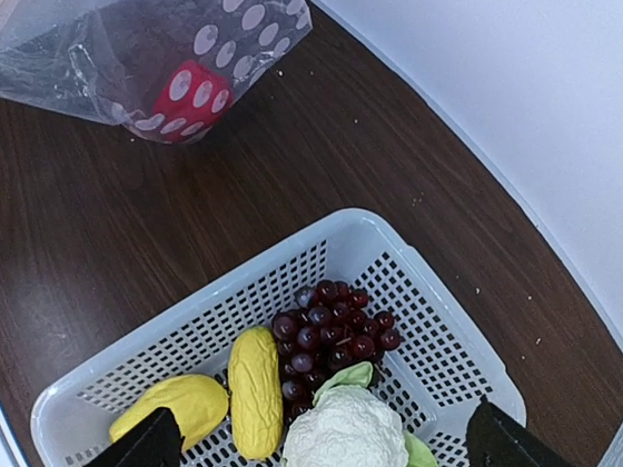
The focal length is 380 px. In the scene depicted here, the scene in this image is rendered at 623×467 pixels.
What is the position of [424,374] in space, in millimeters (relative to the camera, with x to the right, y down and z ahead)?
(112, 140, 347)

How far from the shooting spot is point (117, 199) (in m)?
0.405

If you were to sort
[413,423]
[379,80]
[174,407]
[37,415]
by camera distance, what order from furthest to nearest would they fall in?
[379,80] → [413,423] → [174,407] → [37,415]

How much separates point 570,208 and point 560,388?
0.831 feet

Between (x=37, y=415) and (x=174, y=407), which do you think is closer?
(x=37, y=415)

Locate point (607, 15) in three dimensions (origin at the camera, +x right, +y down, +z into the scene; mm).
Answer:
(334, -247, 282)

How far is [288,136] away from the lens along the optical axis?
0.481 meters

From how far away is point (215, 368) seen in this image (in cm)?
34.0

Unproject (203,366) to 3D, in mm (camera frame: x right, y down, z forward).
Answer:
(-103, 126, 333)

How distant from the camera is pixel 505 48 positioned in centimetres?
42.2

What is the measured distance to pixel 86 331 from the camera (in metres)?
0.336

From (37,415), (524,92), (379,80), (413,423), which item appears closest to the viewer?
(37,415)

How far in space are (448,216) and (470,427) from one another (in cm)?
40.9

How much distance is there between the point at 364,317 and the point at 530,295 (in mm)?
260

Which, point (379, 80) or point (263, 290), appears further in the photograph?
point (379, 80)

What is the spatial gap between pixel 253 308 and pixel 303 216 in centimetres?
14.7

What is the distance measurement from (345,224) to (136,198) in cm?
25.2

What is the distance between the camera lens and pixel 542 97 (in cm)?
41.5

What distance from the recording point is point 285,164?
1.515 feet

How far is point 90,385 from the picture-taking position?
23.8cm

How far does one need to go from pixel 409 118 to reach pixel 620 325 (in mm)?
477

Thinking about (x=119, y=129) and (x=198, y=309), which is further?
(x=119, y=129)

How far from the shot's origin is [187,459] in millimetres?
298
